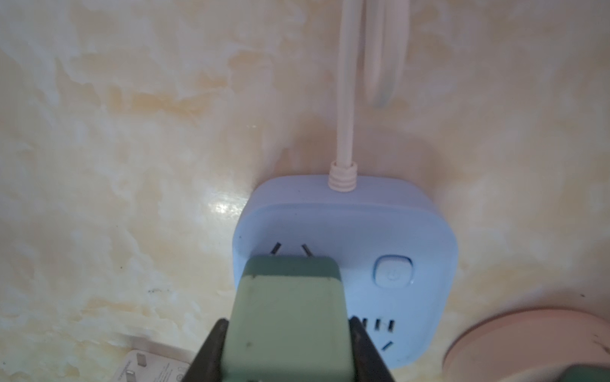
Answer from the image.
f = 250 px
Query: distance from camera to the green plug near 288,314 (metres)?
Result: 0.09 m.
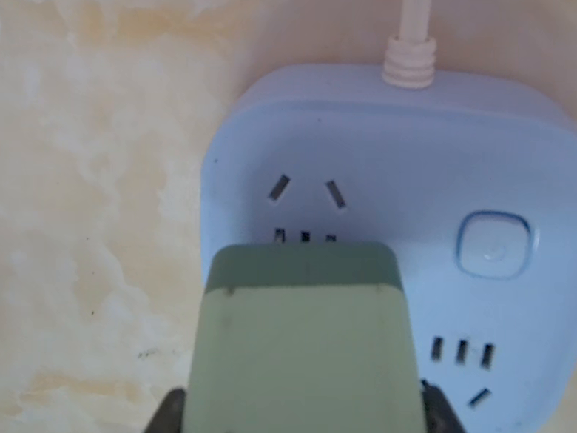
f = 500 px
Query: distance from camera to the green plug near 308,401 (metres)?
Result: 0.09 m.
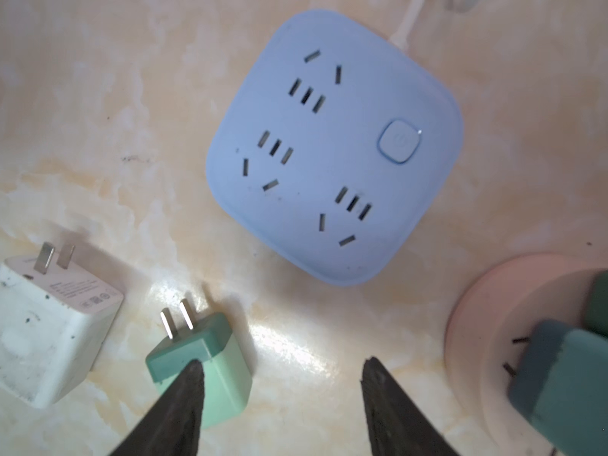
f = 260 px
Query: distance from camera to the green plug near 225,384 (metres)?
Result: 0.12 m.
